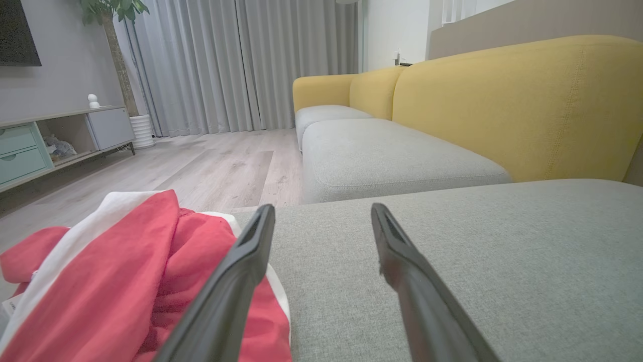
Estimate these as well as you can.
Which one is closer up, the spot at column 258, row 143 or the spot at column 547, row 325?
spot at column 547, row 325
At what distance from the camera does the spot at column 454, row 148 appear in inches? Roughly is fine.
33
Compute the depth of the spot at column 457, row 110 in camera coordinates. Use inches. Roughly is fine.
38
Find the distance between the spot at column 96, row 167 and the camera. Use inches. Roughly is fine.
84
